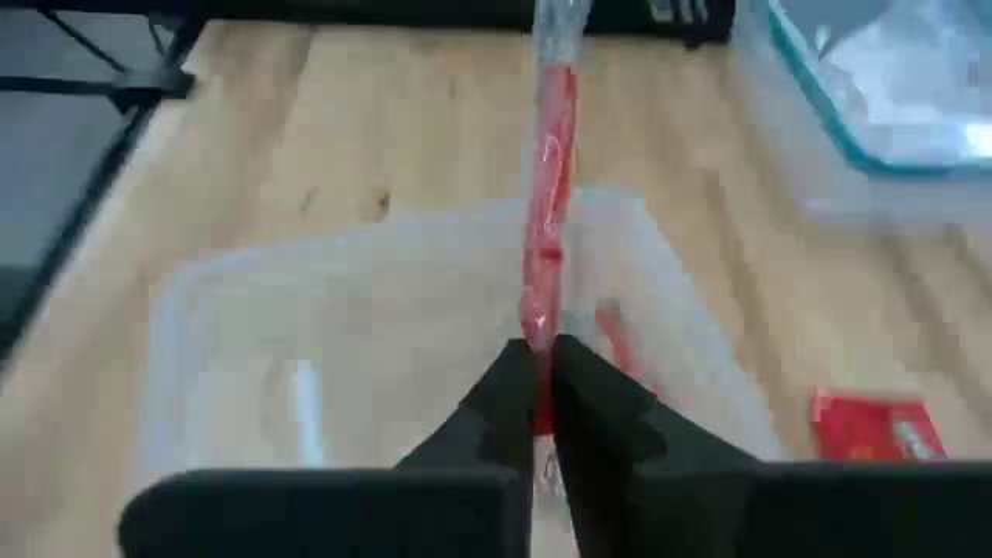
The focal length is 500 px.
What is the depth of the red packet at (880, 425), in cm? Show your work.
Actual size: about 6.3 cm
Edge pixels: (812, 425), (932, 425)
Size in the image = 932 - 812 = 120 px
Depth = focal length * actual size / size in the image = 500 * 6.3 / 120 = 26.2 cm
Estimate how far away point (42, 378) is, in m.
0.25
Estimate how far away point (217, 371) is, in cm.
25.4
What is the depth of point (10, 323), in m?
0.26
